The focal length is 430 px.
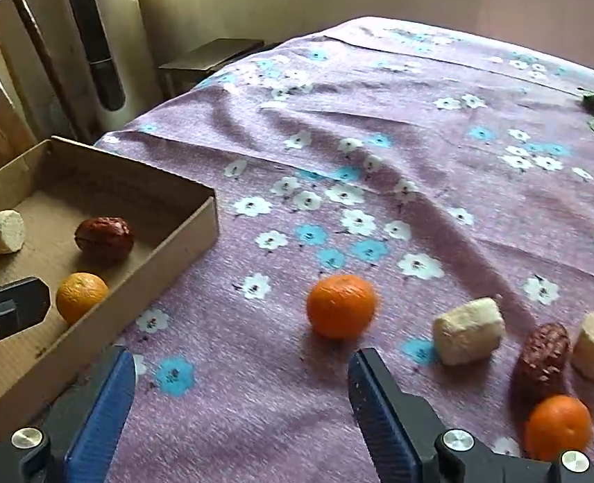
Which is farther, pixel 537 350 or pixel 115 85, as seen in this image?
pixel 115 85

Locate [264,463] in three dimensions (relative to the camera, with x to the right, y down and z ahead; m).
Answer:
(-0.012, 0.101, 0.175)

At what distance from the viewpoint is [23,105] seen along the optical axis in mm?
1641

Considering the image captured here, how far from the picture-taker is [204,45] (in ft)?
5.485

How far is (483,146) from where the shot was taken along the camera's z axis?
0.355 m

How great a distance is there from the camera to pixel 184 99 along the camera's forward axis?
0.463 metres

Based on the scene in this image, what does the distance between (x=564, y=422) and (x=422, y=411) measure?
0.383 feet

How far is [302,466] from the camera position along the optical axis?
0.173 metres

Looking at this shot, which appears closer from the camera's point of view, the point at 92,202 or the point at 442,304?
the point at 442,304

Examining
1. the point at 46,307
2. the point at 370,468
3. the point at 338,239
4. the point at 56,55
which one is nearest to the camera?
the point at 46,307

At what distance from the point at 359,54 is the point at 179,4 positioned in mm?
1536

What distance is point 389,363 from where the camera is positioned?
0.681 ft

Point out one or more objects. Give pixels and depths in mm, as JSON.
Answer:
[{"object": "pale chunk", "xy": [468, 332], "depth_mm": 193}, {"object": "dark date", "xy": [541, 365], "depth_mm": 173}]

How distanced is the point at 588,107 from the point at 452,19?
0.906 metres

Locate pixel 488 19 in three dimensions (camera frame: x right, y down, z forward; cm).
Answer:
(60.1, -66.0, 107.0)

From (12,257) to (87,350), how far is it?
0.133 meters

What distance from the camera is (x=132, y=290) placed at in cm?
22.6

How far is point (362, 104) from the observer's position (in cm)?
43.0
